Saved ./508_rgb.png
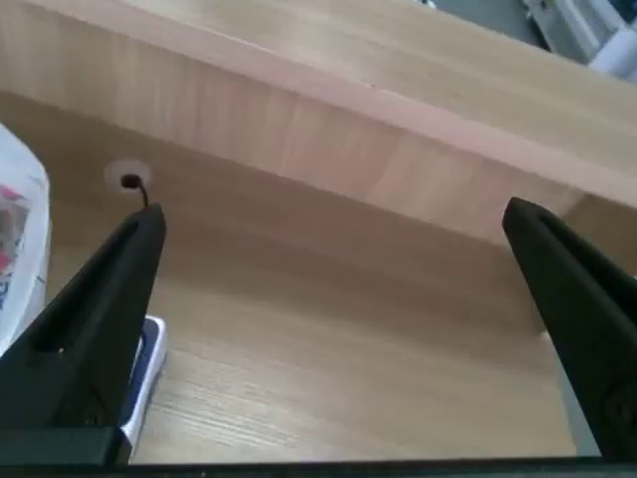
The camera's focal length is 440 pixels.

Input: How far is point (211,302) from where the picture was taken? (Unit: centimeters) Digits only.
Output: 46.6
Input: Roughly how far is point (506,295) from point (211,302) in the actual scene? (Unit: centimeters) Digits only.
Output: 39.9
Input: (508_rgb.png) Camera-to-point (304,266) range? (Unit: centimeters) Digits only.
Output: 53.4
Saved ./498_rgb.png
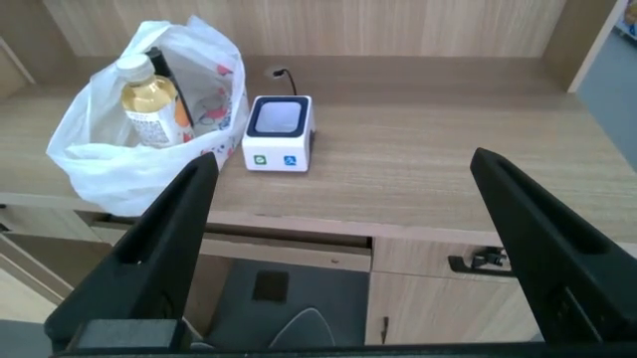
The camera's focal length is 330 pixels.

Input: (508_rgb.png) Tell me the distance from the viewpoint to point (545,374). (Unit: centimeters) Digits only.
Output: 54.3
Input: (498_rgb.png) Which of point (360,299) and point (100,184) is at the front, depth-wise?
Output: point (100,184)
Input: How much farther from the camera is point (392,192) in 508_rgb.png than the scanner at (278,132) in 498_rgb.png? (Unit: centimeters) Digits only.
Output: 14.9
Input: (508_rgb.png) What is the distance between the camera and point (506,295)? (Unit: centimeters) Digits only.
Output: 60.5
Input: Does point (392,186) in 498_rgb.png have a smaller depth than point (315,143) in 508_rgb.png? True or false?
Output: True
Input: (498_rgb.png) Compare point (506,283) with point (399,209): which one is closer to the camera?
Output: point (399,209)
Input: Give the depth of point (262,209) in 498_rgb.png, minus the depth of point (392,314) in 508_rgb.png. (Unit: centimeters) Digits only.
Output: -8.1
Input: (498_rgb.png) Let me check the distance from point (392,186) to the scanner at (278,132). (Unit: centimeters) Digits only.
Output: 18.1
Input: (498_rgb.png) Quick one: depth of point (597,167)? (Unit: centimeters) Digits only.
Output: 46.5
